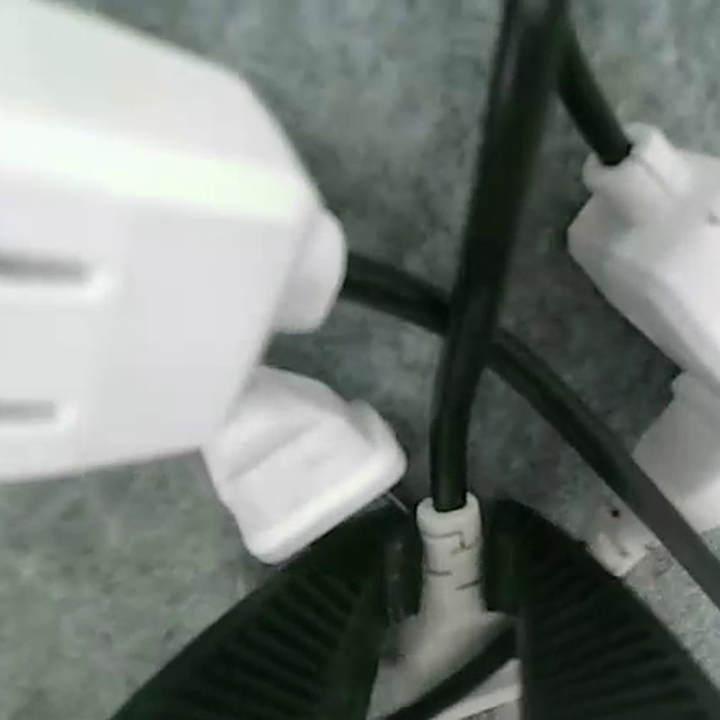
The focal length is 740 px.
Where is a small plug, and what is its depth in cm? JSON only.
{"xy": [303, 465], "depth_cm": 8.8}
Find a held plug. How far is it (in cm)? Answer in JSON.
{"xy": [447, 565], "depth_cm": 11.0}
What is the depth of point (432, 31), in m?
0.086
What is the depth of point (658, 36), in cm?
9.8
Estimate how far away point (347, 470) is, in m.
0.090
